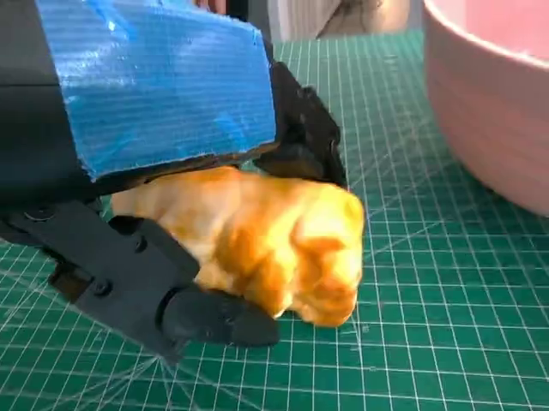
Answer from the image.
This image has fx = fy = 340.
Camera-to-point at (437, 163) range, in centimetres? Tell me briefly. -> Close to 21.1 cm.
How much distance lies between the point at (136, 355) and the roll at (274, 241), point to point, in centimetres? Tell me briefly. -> About 8.6 cm apart.
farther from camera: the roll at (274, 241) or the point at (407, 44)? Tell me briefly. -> The point at (407, 44) lies farther out.
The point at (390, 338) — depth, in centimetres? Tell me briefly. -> Around 14.0 cm.
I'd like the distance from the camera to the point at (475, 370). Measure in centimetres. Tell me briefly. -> Somewhere near 12.8 cm.
